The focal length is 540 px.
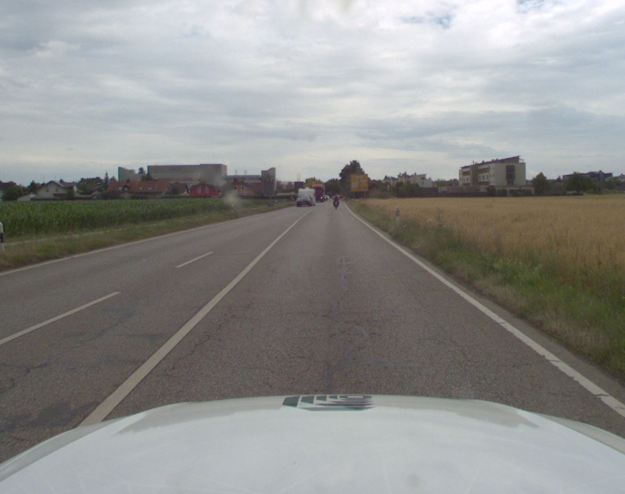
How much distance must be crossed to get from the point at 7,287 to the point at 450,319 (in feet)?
26.3

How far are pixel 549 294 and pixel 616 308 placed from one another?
1111mm

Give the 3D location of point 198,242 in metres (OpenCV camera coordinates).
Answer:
(-3.82, -0.19, 18.32)

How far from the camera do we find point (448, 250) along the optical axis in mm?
12965

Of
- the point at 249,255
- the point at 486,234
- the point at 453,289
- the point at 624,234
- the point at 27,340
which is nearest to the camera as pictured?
the point at 27,340

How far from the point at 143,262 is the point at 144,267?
90 centimetres

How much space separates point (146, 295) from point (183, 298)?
0.79m

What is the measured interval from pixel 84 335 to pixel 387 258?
27.1 feet

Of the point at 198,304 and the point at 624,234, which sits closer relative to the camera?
the point at 198,304

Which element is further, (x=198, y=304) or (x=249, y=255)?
(x=249, y=255)

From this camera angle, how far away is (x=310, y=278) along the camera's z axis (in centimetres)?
1014

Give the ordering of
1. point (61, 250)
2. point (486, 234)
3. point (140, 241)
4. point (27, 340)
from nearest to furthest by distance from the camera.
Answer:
point (27, 340), point (486, 234), point (61, 250), point (140, 241)

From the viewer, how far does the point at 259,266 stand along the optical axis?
11.8 meters

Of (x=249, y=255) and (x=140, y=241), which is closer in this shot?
(x=249, y=255)

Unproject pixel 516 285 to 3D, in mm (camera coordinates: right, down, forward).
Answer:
(3018, 537, 8098)

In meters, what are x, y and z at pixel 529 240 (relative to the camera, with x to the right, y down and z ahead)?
(4.44, -0.16, 11.09)

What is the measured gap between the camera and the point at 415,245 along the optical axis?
16.0 m

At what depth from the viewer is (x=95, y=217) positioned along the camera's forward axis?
104 ft

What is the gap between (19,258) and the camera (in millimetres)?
13175

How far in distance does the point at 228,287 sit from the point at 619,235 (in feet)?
21.3

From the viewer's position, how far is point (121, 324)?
261 inches

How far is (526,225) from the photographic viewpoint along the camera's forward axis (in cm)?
1308

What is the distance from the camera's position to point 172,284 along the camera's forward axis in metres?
9.58
